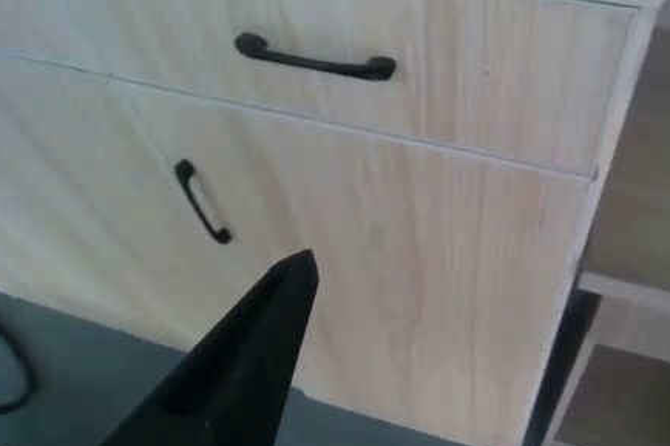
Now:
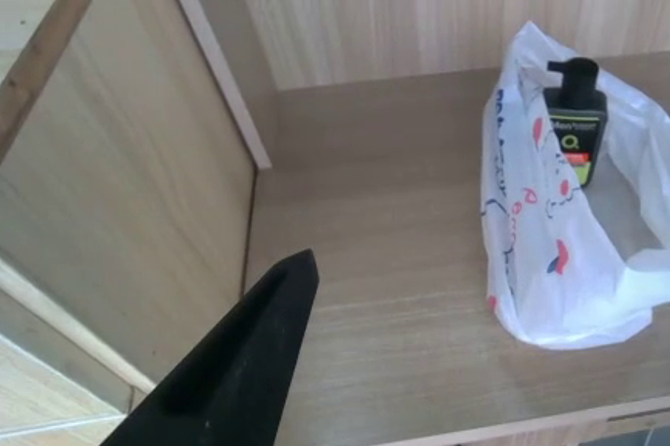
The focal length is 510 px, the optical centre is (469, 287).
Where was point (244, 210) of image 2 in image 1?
hidden
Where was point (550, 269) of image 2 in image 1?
out of view
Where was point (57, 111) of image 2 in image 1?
out of view
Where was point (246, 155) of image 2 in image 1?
hidden
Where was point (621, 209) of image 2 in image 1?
out of view
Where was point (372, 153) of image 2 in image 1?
out of view
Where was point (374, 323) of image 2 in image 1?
out of view
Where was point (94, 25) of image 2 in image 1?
out of view
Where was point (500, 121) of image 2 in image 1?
out of view
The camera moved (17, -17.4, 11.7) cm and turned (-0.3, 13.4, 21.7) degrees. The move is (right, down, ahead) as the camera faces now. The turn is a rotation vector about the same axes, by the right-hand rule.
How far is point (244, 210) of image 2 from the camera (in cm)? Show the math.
Match in image 1: hidden, so can't triangulate
Depth by eye ≈ 51.3 cm
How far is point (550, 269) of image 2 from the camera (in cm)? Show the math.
Match in image 1: out of view, so can't triangulate
Depth by eye ≈ 36.5 cm
